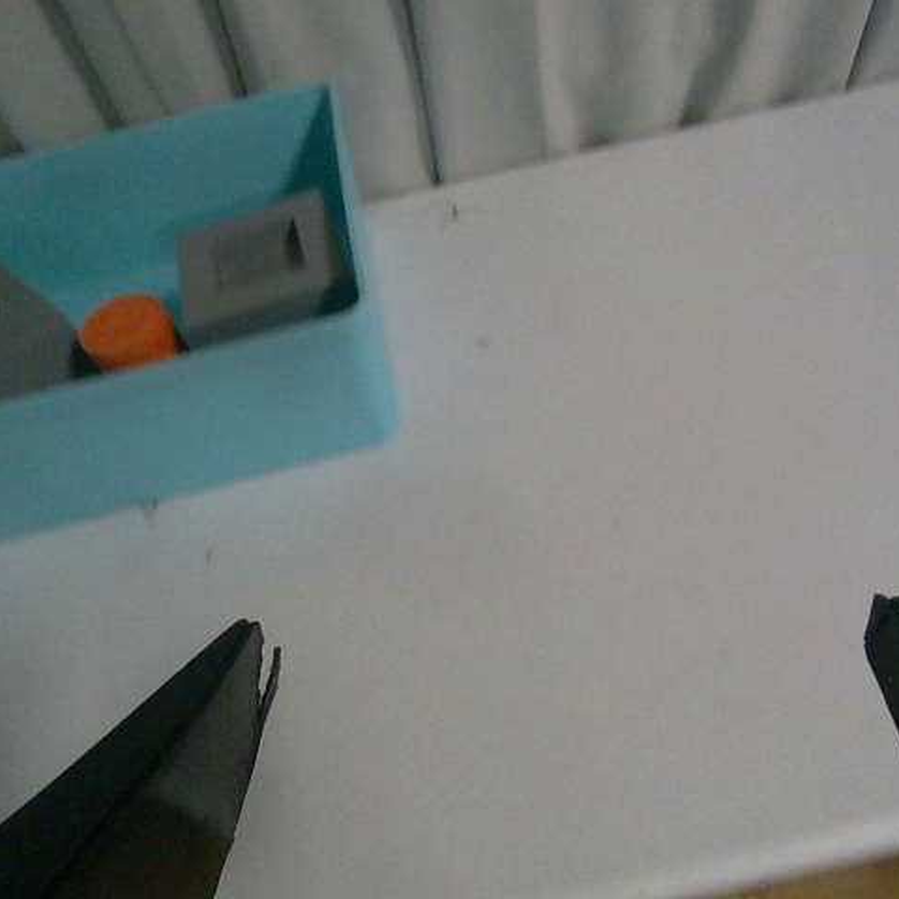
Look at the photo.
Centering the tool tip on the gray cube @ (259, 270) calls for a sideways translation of 12.8 cm left.
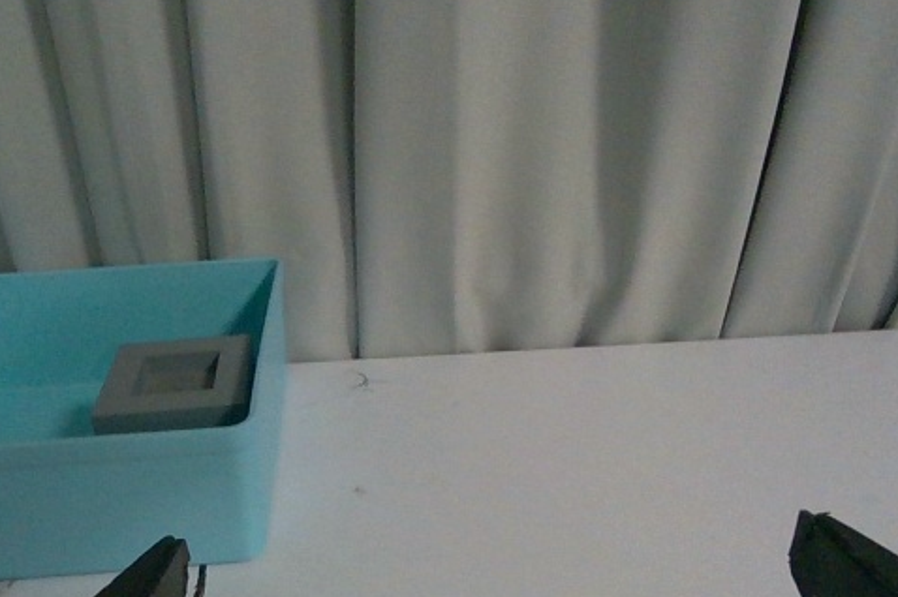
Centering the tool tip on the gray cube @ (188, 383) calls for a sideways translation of 14.3 cm left.
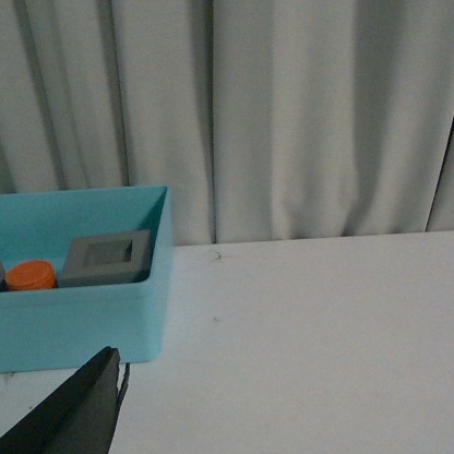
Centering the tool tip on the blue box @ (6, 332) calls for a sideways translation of 22.9 cm left.
